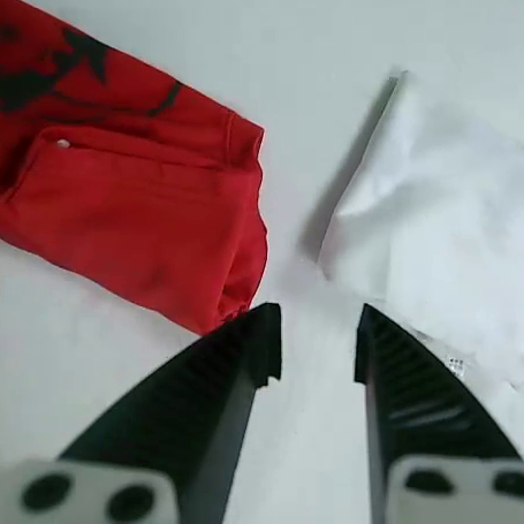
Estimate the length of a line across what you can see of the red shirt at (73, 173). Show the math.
True size ≈ 11.3 cm
Edge pixels: (37, 253), (128, 55)
Size in the image = √((128 - 37)² + (253 - 55)²) = 218 px
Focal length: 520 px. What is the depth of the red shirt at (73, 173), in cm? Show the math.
Depth = focal length · true size / size in the image = 520 · 11.3 / 218 = 27.0 cm
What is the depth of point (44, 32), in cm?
26.3
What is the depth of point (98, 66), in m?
0.27
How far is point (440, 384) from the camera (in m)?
0.10
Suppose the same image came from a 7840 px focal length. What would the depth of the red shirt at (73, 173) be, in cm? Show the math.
Depth = focal length · true size / size in the image = 7840 · 11.3 / 218 = 406.4 cm
